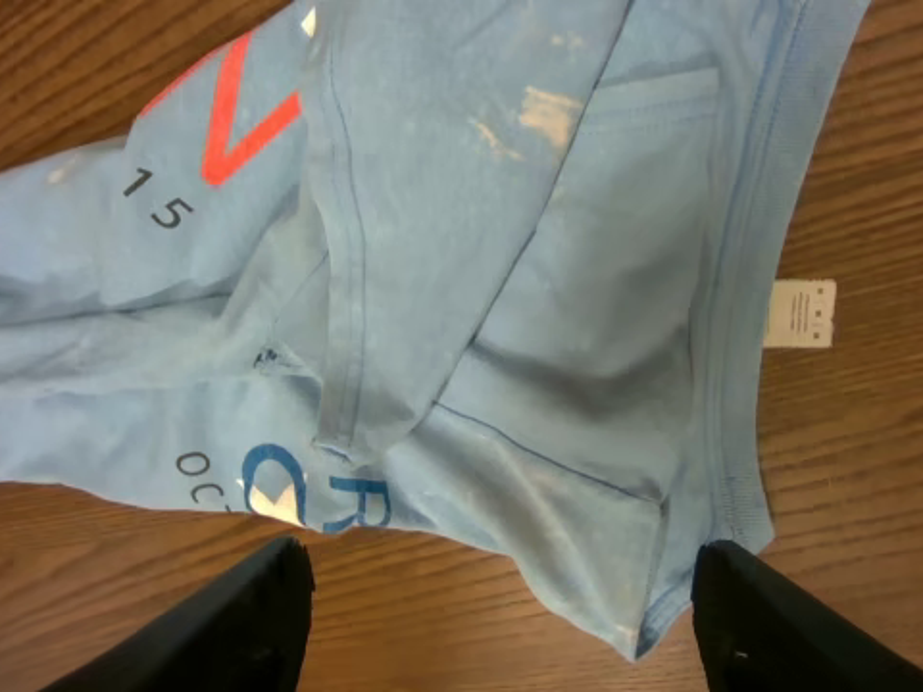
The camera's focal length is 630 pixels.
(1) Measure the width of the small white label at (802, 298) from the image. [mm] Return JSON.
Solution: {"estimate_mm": 23}
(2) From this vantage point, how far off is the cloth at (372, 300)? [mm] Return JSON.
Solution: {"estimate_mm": 259}
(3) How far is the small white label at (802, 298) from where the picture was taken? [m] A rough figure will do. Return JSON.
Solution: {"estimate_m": 0.23}
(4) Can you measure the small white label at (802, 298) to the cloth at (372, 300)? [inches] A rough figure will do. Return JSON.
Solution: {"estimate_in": 7}
